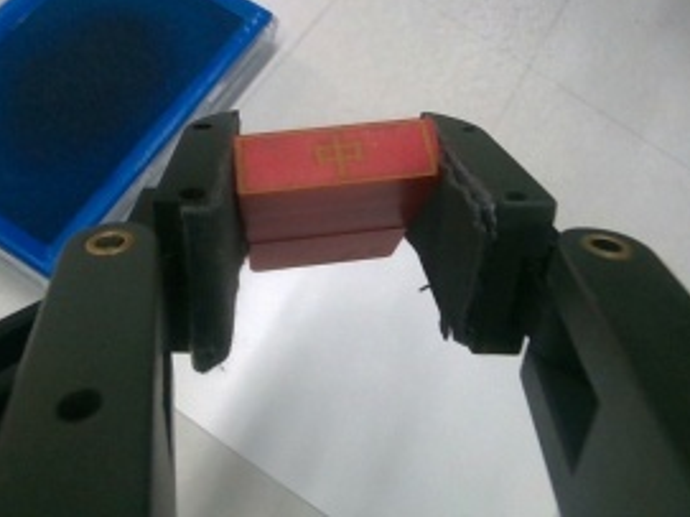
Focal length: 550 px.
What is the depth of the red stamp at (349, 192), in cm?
8.3
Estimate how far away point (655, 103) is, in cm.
26.1
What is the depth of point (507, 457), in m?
0.185
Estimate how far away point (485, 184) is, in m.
0.074
